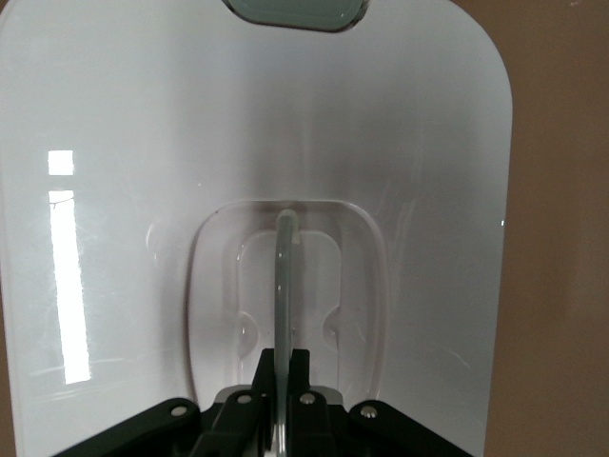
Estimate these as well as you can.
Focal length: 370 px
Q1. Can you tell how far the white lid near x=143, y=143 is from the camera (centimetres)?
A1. 18.8

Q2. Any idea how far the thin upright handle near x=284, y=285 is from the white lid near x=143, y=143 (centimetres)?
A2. 10.3

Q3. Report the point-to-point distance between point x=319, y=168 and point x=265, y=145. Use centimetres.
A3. 3.3

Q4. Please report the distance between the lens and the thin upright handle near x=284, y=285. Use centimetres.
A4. 18.6

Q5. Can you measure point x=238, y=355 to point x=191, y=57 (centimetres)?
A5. 15.9

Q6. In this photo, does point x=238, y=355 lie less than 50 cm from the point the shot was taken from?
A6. yes

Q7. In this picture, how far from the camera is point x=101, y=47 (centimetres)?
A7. 17.5

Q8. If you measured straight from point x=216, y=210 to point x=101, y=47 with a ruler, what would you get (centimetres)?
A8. 9.5

